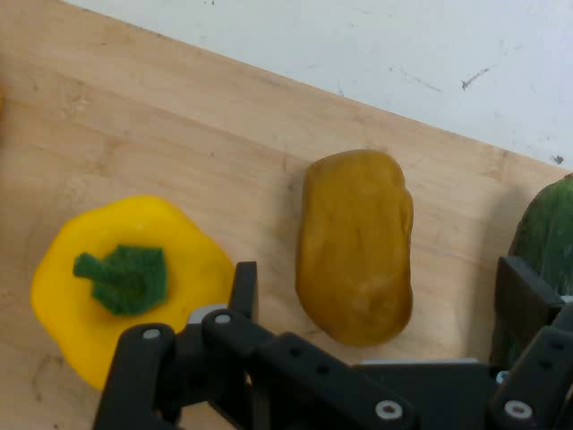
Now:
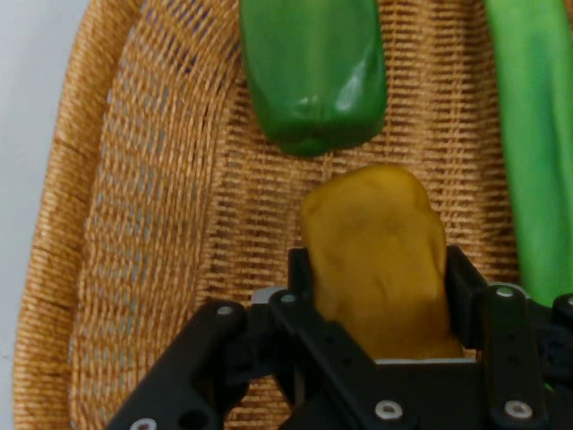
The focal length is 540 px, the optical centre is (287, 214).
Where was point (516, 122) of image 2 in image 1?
out of view
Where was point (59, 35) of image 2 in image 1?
out of view
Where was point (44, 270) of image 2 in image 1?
out of view
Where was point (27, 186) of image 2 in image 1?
out of view
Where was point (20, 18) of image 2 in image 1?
out of view
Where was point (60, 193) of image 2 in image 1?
out of view
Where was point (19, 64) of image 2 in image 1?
out of view
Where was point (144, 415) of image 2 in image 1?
on the gripper
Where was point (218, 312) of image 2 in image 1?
on the gripper
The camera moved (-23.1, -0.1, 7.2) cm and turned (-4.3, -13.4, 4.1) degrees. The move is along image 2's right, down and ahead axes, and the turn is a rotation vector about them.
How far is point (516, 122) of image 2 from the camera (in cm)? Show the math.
Match in image 1: out of view, so can't triangulate
Depth by eye ≈ 22.5 cm
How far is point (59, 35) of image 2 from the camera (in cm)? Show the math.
Match in image 1: out of view, so can't triangulate
Depth by eye ≈ 31.6 cm
